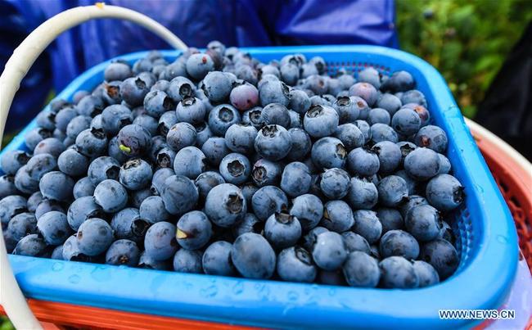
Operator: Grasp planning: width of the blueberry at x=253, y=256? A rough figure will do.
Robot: 17 mm
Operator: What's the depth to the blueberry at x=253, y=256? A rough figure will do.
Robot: 174 mm
